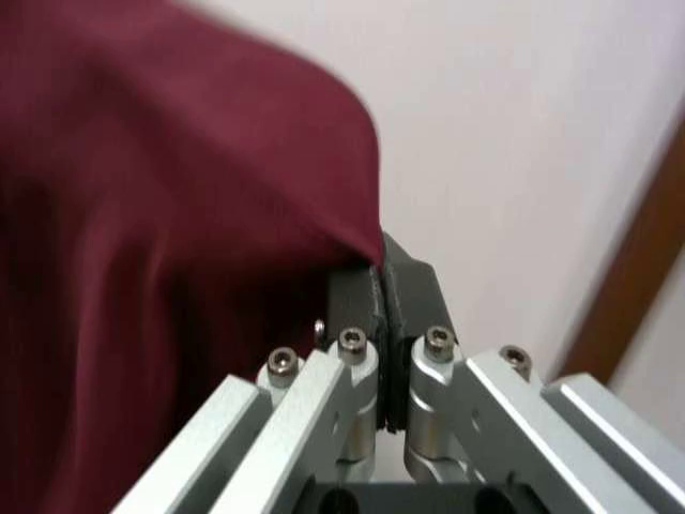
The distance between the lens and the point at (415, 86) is 17.8 inches.
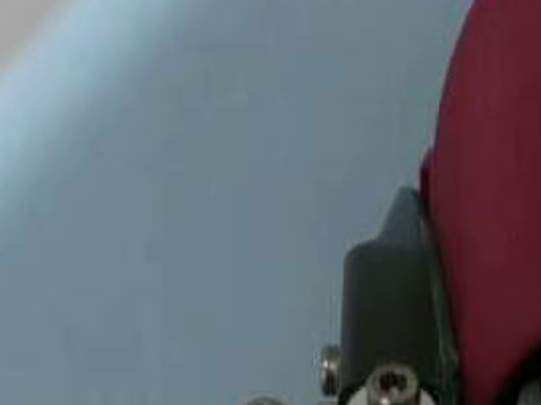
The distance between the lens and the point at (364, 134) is 21.0 inches.
